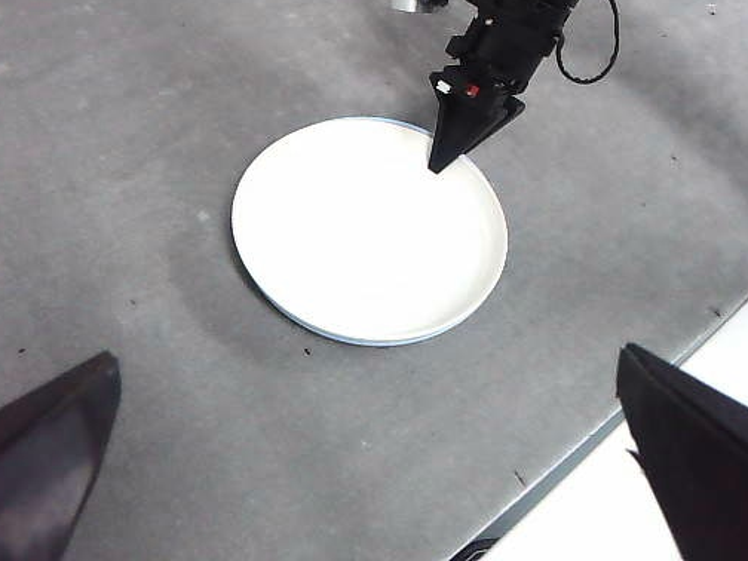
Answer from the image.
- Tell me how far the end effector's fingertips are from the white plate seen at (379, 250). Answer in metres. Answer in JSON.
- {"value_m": 0.389}
